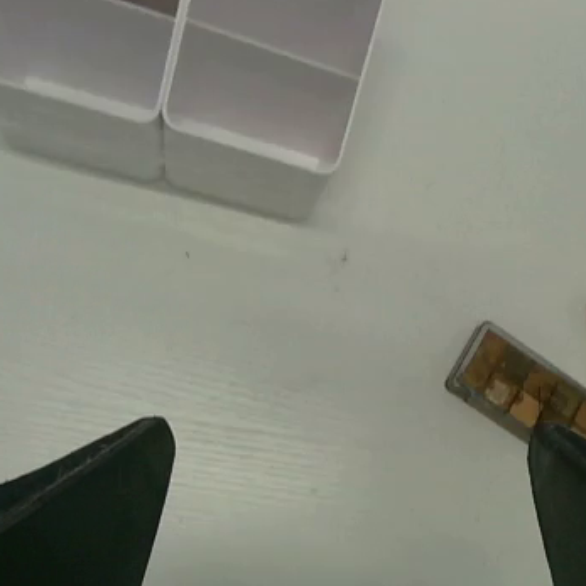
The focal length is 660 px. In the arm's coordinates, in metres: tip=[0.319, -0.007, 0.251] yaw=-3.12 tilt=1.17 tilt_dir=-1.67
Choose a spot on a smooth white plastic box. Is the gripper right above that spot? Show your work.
Smooth white plastic box: at (247, 178)
Where the gripper would land: (247, 494)
Error right in the image ≈ -0.014 m
Error up in the image ≈ 0.171 m
Image right, in the arm's axes = (cos(yaw), sin(yaw)) = (cos(-3.12), sin(-3.12)) = (-1.000, -0.022)
Image up, in the arm's axes = (-sin(yaw), cos(yaw)) = (0.022, -1.000)
Move = error right × image right + error up × image up = -0.014 × (-1.000, -0.022) + 0.171 × (0.022, -1.000) = (0.018, -0.171) m
New position = tip + move = (0.319, -0.007) + (0.018, -0.171) = (0.337, -0.178) m
Length of the move = √(0.018² + (-0.171)²) = 0.172 m
Lined up (within 0.02 m)? 0.172 ≥ 0.02, so no
